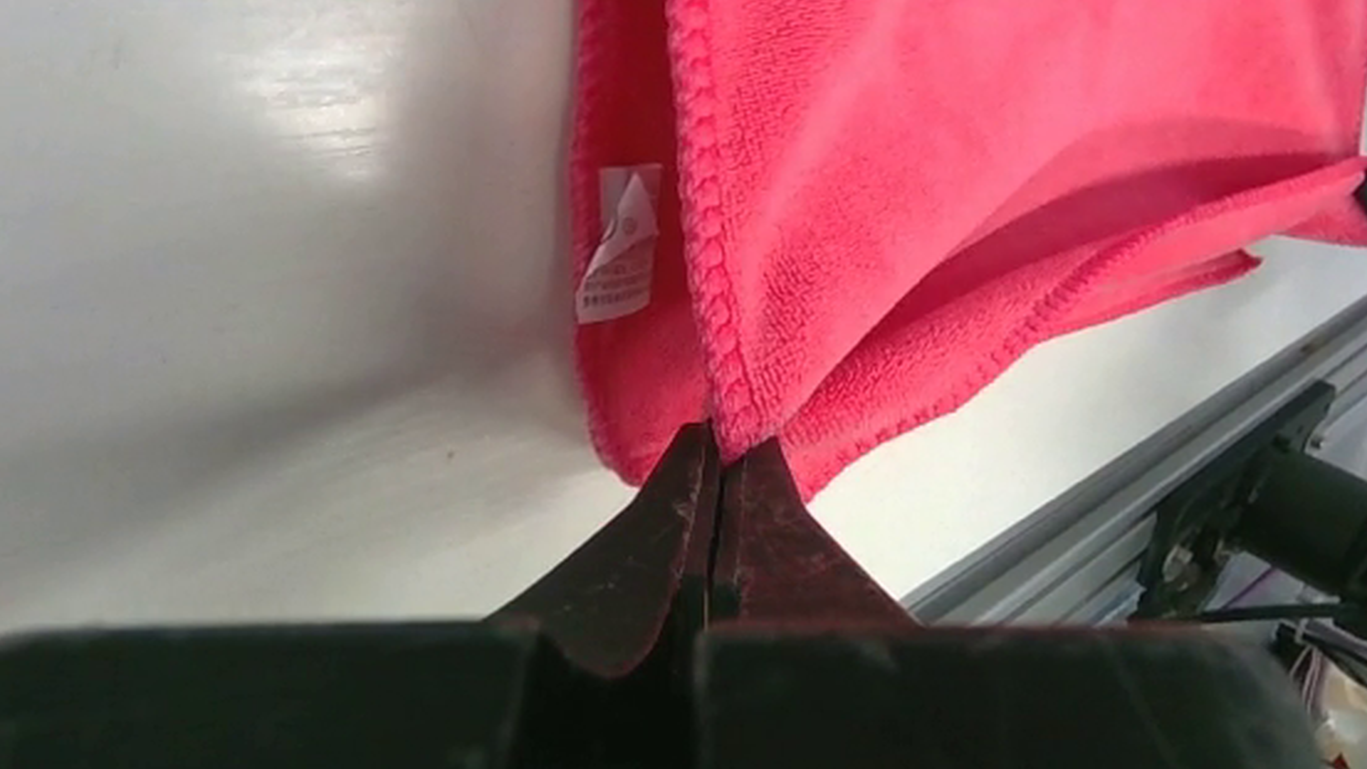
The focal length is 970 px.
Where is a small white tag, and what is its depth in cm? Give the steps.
Pixel: (621, 243)
Edges: (608, 321), (631, 167)
Span in pixels = √((631 − 608)² + (321 − 167)²) = 156 px
True span ≈ 2.7 cm
Depth = focal length × true span ÷ span in pixels = 970 × 2.7 ÷ 156 = 16.8 cm
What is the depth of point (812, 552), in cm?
9.3
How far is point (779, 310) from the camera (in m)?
0.16
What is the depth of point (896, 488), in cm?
27.0
